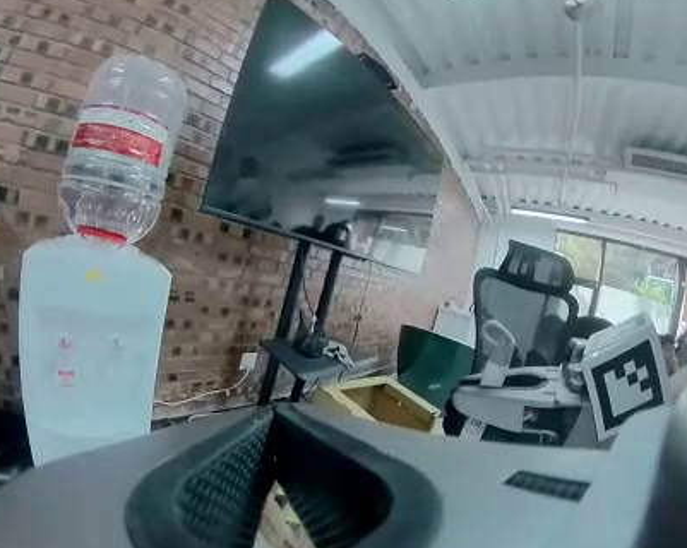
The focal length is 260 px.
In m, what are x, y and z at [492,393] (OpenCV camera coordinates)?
(0.143, 0.109, 0.227)

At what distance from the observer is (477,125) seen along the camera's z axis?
2.944 metres

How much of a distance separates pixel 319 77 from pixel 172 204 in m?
0.678

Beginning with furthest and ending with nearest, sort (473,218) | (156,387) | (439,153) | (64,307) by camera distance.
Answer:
(473,218), (439,153), (156,387), (64,307)

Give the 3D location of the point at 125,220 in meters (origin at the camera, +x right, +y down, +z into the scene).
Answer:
(-0.461, -0.119, 0.423)

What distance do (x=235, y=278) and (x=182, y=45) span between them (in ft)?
3.269

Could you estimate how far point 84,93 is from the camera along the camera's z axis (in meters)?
0.443

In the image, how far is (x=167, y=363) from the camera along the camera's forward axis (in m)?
0.879

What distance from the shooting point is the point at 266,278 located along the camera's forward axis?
121.2cm

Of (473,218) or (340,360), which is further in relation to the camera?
(473,218)

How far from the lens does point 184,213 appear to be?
826 millimetres

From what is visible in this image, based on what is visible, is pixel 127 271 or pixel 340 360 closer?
pixel 127 271

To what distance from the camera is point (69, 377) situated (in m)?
0.325

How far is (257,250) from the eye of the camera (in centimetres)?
114.0

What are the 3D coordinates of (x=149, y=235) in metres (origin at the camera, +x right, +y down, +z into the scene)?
(-0.674, -0.139, 0.739)

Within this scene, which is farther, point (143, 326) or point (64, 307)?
point (143, 326)

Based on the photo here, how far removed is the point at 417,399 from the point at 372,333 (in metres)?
1.244

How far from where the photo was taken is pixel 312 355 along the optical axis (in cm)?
91.6

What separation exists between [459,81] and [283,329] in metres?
2.627

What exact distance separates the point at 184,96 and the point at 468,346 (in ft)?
6.693

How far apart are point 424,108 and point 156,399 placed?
3.011m

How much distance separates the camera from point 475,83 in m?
1.998

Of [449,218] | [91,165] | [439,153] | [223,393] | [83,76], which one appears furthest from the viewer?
[449,218]
